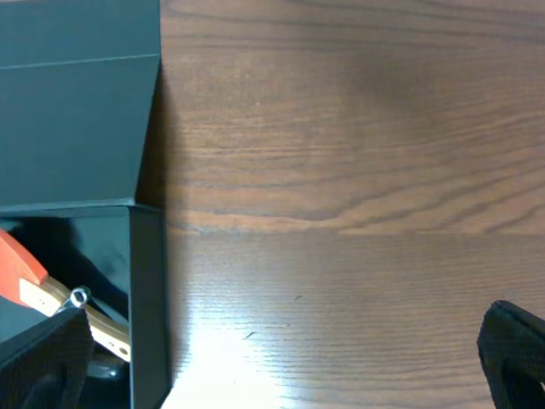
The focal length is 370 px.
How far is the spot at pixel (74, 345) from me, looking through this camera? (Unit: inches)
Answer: 3.3 inches
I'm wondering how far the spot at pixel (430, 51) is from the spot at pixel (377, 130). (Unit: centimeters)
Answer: 10.0 centimeters
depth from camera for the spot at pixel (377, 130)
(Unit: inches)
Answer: 14.8 inches
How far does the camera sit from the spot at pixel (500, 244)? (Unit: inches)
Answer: 14.3 inches
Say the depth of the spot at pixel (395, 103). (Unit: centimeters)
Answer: 37.7 centimeters
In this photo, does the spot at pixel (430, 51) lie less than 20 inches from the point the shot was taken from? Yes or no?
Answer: yes
